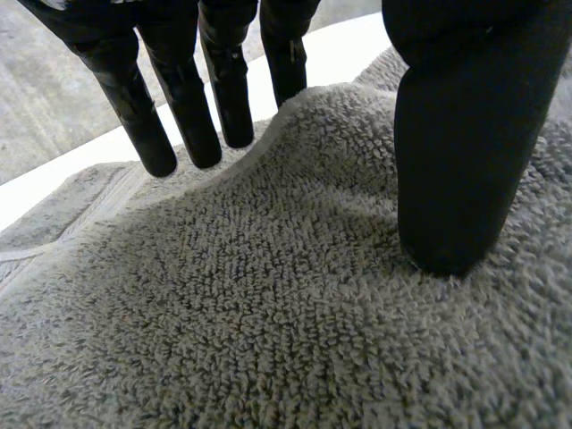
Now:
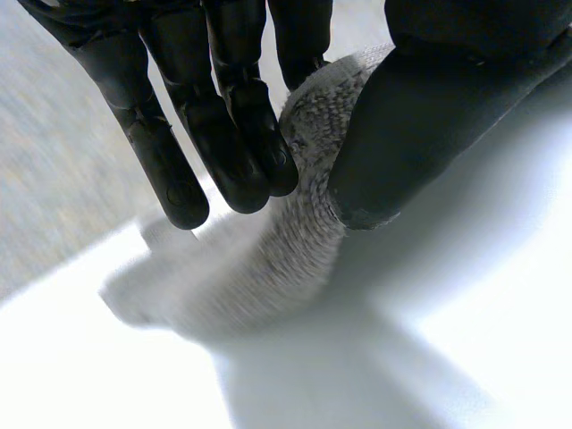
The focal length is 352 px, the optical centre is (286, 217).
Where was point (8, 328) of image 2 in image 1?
out of view
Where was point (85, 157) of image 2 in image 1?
out of view
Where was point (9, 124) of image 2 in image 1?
out of view
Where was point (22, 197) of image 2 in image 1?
out of view
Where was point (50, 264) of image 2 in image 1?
out of view
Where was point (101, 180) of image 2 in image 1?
out of view
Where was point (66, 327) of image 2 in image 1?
out of view
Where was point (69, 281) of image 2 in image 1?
out of view
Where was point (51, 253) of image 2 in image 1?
out of view
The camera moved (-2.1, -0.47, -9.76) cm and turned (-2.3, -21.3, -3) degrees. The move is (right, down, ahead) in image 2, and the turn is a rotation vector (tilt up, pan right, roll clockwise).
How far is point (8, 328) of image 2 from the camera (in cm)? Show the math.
Match in image 1: out of view, so can't triangulate
Depth ≈ 42.4 cm
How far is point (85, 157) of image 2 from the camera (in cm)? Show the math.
Match in image 1: out of view, so can't triangulate
Depth ≈ 55.0 cm
